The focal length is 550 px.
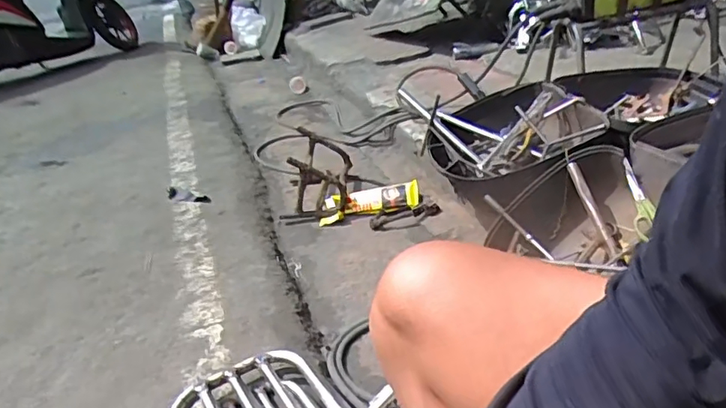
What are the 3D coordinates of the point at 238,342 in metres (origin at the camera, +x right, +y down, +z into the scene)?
(-0.255, 0.282, 1.116)

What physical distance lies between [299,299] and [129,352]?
37.3 centimetres

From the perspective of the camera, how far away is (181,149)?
212.5cm

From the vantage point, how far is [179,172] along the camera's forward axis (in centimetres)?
188.8

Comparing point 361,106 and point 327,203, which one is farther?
point 361,106

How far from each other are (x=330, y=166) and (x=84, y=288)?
833mm

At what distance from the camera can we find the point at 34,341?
3.865 ft

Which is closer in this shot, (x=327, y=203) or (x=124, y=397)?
(x=124, y=397)

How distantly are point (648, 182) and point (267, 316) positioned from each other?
0.818 metres

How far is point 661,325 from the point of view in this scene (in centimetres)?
32.4

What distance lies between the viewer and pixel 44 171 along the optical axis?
6.974 ft

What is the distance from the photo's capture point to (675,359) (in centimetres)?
31.9

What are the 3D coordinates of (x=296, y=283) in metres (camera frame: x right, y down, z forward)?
(-0.164, 0.195, 1.348)

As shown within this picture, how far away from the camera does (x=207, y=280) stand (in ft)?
4.321

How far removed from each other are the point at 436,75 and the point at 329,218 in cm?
76.5

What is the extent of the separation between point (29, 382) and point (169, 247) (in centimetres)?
48.7

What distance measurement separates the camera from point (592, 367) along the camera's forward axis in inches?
13.21

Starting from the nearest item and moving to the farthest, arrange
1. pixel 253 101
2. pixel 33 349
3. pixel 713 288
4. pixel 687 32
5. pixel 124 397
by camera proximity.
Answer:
pixel 713 288
pixel 124 397
pixel 33 349
pixel 687 32
pixel 253 101

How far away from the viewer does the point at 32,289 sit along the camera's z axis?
1377 mm

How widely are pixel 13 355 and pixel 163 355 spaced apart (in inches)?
13.54

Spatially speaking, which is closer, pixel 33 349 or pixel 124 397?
pixel 124 397

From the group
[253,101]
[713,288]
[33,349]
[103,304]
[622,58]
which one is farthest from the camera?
[253,101]

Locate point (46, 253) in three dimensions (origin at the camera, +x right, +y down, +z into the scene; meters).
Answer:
(-0.904, 0.140, 1.561)
